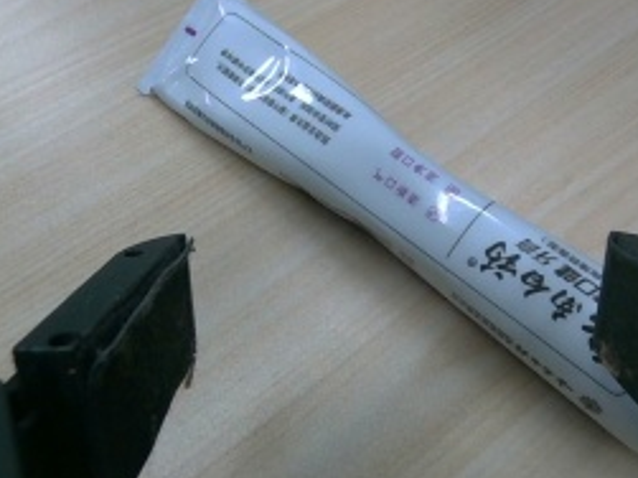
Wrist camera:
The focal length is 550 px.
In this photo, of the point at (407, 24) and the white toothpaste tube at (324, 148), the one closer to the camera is the white toothpaste tube at (324, 148).
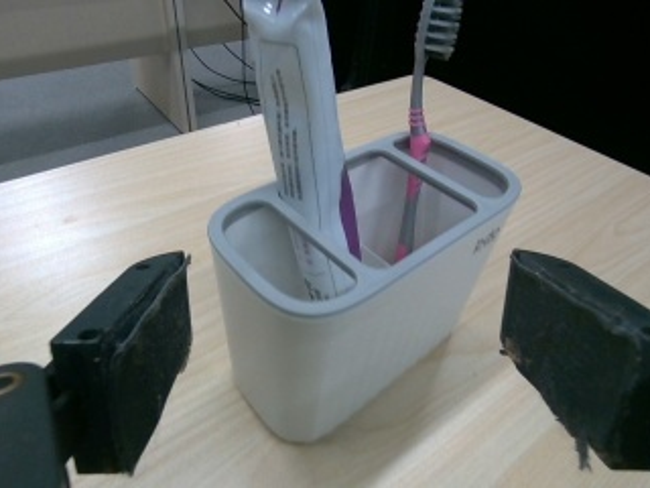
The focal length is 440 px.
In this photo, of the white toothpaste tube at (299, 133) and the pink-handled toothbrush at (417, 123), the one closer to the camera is the white toothpaste tube.
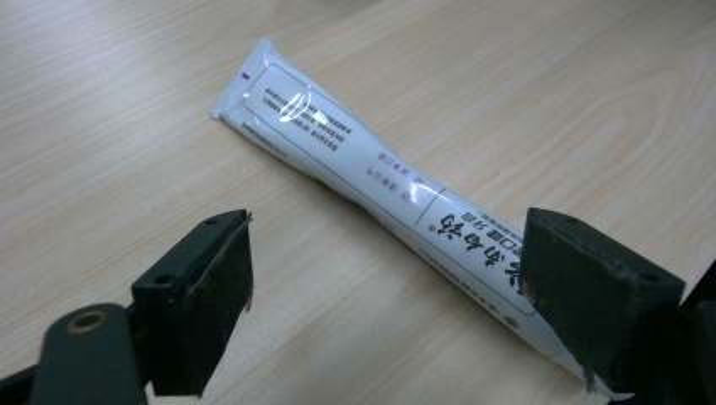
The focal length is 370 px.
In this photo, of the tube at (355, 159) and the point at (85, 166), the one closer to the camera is the tube at (355, 159).
